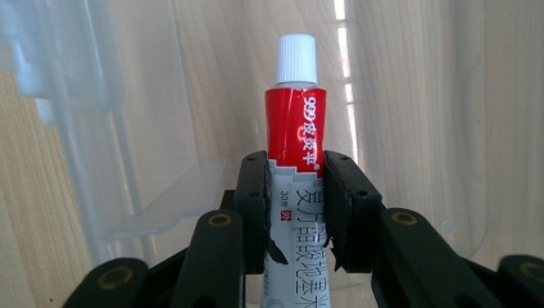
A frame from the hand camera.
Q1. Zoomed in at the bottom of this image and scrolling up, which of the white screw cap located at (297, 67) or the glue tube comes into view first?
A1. the glue tube

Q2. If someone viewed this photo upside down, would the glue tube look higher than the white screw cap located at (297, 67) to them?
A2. yes

